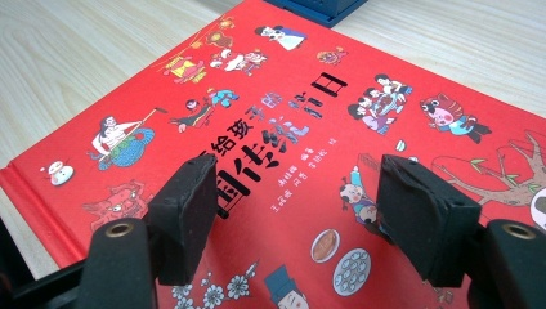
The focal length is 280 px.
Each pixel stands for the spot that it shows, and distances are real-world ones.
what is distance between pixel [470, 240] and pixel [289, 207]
2.3 inches.

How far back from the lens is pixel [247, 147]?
4.9 inches.

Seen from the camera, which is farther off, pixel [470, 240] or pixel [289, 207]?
Pixel [289, 207].

